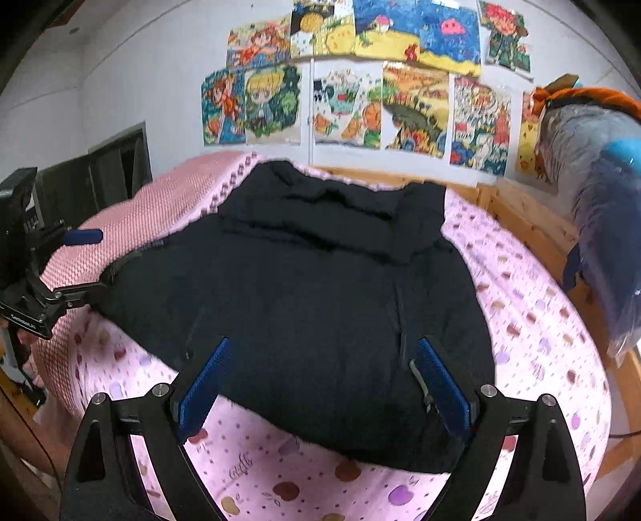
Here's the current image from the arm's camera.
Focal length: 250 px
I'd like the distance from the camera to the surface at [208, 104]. 868 mm
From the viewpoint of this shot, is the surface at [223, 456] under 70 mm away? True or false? False
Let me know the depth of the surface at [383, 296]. 301 mm
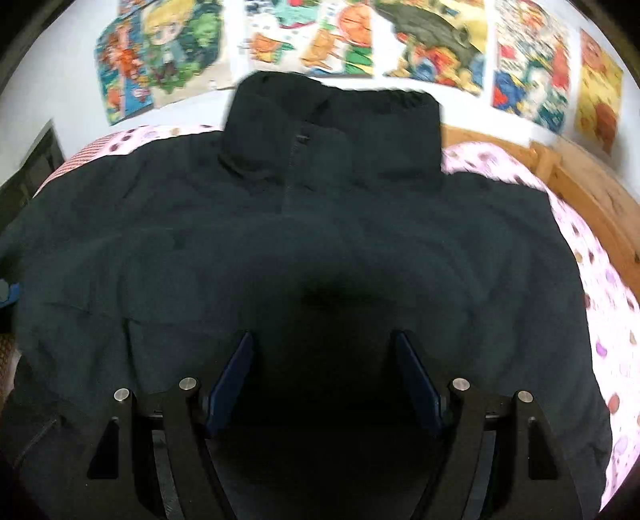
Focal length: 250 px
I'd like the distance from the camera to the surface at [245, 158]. 231 mm
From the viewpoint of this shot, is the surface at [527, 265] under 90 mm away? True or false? False
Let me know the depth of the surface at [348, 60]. 370 mm
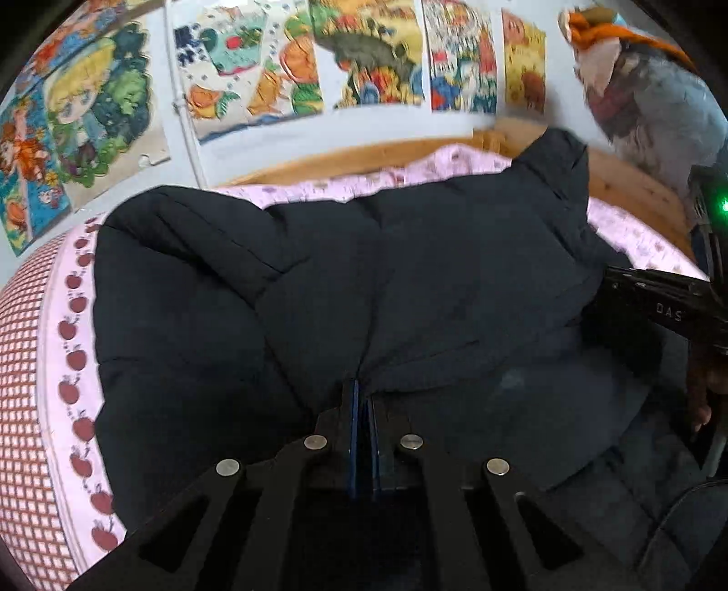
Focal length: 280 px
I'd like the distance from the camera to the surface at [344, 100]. 458 mm
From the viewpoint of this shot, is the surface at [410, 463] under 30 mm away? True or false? False
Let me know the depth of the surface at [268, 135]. 445 mm
